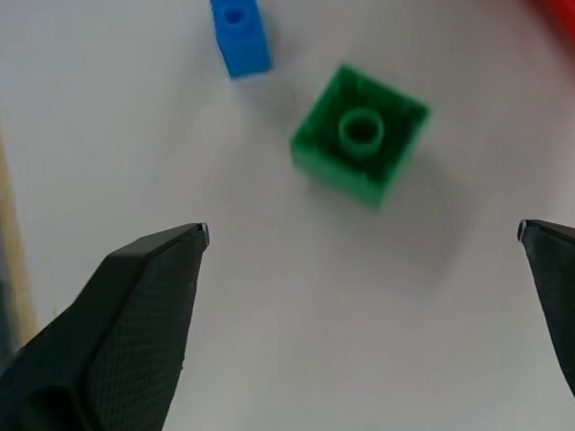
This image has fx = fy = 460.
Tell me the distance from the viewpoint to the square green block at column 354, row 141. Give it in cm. Relative to the camera, the square green block at column 354, row 141 sits at a depth of 14 cm.
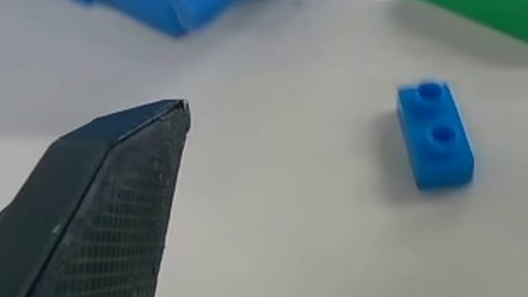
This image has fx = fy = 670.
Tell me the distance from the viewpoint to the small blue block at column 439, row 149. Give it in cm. Relative to the camera, the small blue block at column 439, row 149 sits at a depth of 19 cm.
